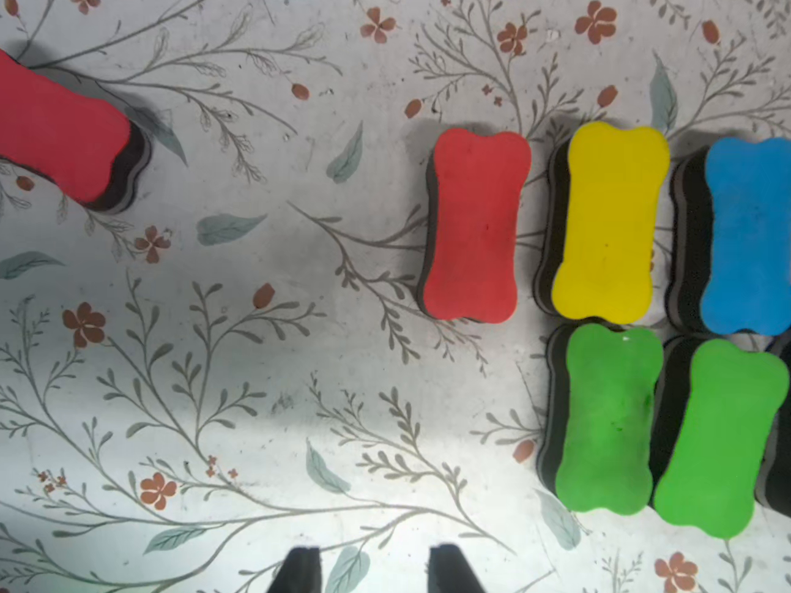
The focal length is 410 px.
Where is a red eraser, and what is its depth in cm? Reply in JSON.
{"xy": [481, 167], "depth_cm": 15.7}
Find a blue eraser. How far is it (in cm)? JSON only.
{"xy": [754, 174], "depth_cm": 15.5}
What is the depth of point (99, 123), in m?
0.162
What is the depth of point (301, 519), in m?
0.186
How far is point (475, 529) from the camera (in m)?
0.184
